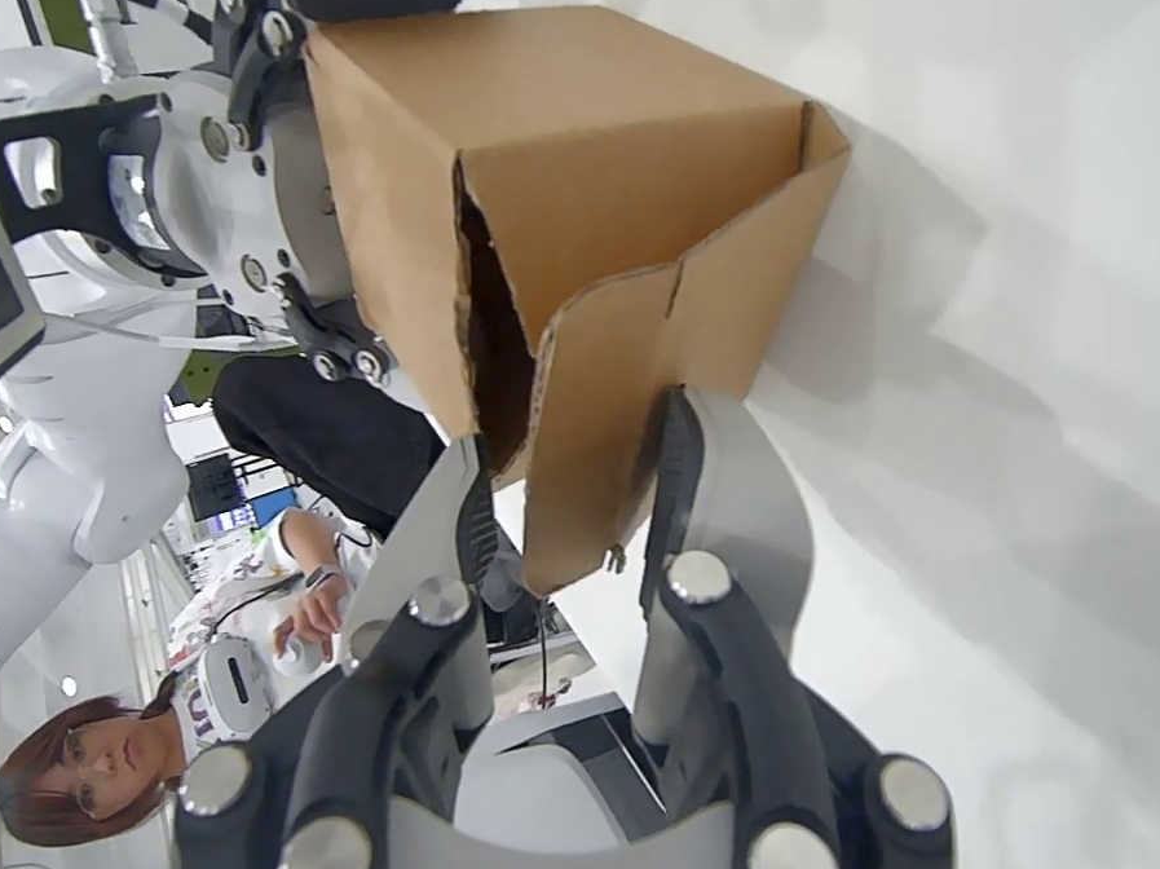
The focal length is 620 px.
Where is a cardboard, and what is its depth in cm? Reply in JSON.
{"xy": [583, 212], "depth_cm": 11.0}
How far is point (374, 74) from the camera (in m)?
0.116
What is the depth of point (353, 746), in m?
0.066
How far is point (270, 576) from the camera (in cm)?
103.5
